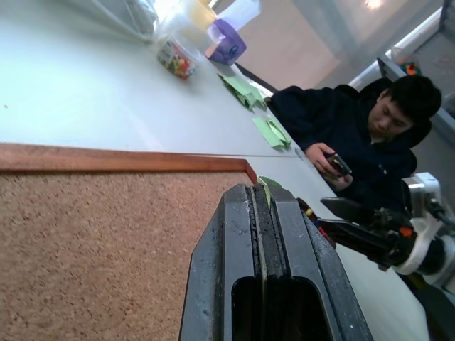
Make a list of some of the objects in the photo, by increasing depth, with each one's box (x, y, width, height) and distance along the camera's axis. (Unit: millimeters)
- cork board: [0, 172, 251, 168]; 141 mm
- clear plastic cup: [158, 33, 45, 47]; 419 mm
- clear plastic cup: [155, 11, 58, 42]; 456 mm
- purple container: [208, 19, 39, 46]; 662 mm

